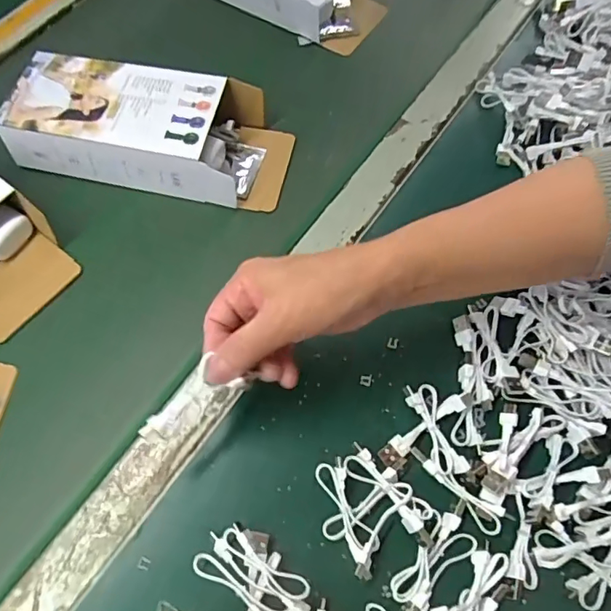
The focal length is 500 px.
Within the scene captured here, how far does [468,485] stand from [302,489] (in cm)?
11.4

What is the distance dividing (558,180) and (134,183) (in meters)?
0.34

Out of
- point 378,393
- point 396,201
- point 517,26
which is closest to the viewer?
point 378,393

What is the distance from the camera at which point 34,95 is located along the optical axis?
1.489 ft

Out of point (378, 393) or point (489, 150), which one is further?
point (489, 150)

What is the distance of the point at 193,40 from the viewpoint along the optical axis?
2.179ft

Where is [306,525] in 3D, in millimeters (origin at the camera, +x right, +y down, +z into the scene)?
(0, 152, 338)

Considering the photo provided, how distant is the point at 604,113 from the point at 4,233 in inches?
20.04

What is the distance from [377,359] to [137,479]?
0.20m

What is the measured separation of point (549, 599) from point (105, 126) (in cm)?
49.3

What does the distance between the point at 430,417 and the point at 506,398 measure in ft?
0.21

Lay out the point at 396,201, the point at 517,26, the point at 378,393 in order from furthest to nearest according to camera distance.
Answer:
the point at 517,26, the point at 396,201, the point at 378,393

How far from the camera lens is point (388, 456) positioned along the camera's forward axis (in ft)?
1.17

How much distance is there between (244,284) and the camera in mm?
310

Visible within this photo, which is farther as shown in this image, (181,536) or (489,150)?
(489,150)

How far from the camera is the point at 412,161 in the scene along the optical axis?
0.49 m

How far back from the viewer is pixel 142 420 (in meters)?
0.37

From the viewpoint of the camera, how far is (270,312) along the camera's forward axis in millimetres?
297

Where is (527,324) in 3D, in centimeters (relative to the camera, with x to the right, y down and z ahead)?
(17.0, 1.6, 40.1)

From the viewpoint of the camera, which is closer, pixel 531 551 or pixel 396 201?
pixel 531 551

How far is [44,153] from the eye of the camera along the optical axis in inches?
17.93

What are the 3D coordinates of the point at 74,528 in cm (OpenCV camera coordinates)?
(-16.1, 15.6, 33.2)

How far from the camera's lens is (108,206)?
470 mm
